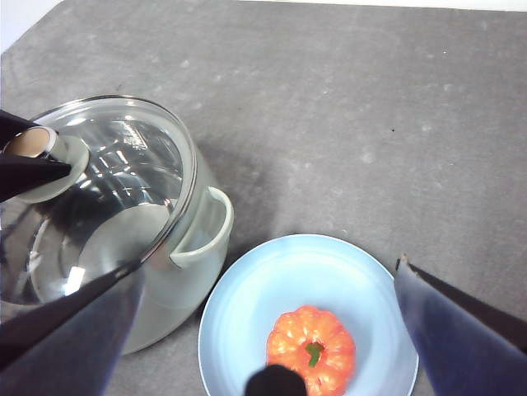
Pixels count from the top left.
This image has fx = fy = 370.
Q: What distance is the plate at [272, 281] from the robot's fingertips, in inches? If something is missing from the image, reply not visible.
A: 10.6
